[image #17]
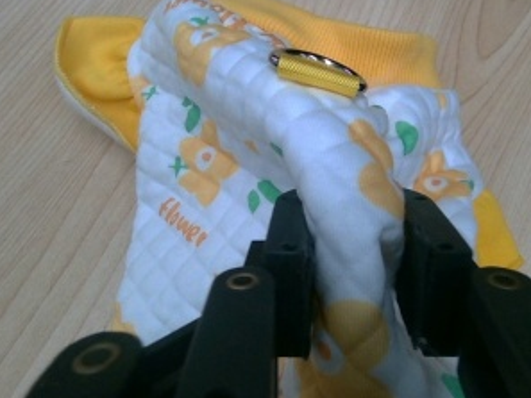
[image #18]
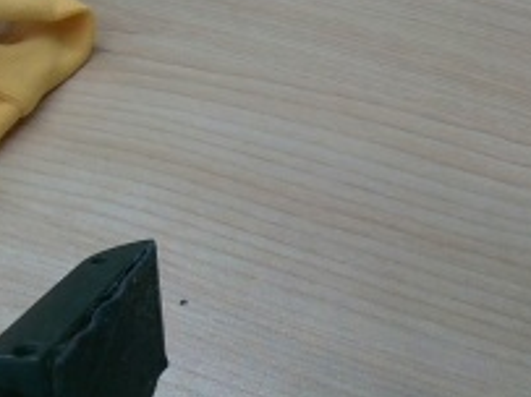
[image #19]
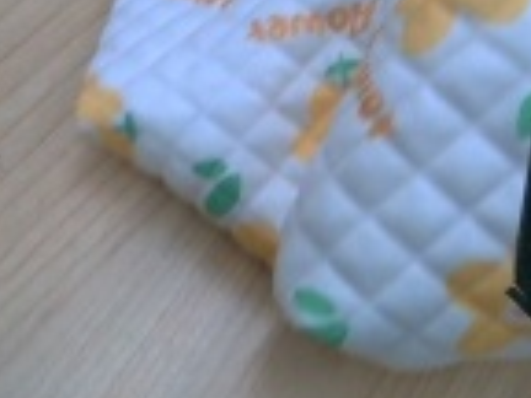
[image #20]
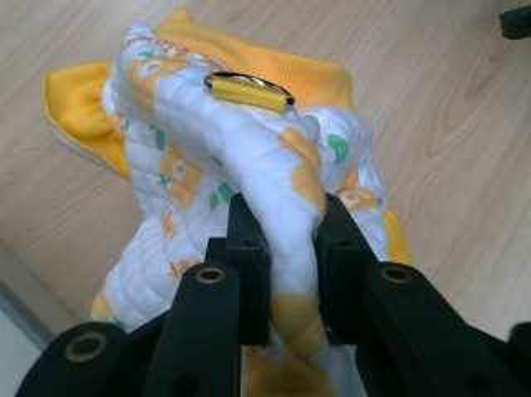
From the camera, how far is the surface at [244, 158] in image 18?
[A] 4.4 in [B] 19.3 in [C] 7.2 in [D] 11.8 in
C
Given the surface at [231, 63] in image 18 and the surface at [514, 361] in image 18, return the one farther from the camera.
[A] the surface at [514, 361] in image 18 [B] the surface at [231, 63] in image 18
B
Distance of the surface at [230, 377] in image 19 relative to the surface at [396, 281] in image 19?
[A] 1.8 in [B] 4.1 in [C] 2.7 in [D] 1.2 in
A
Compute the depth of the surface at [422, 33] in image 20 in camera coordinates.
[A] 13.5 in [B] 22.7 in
A
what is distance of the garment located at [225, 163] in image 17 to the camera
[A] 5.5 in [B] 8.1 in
A
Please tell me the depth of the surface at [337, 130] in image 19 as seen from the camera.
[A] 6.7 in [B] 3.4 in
A
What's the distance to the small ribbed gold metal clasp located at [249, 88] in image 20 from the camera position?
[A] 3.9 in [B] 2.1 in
A
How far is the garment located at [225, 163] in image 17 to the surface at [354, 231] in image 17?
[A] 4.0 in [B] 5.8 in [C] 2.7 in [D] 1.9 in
C
